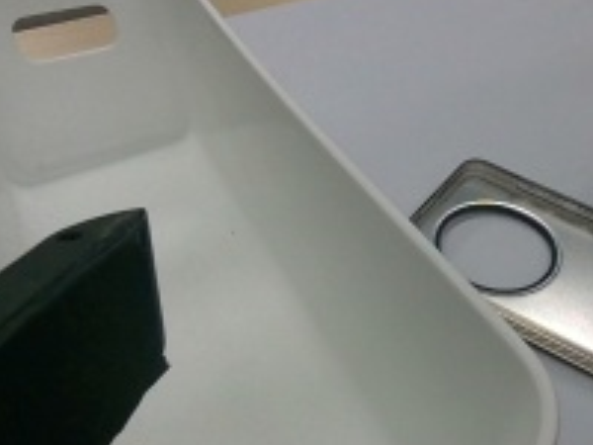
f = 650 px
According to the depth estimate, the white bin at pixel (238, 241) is 11.3 in from the camera.
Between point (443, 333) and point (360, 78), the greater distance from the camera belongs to point (360, 78).
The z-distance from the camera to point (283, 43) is 16.8 in.
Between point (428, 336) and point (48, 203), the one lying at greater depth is point (48, 203).
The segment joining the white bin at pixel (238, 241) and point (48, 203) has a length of 3.6 in.
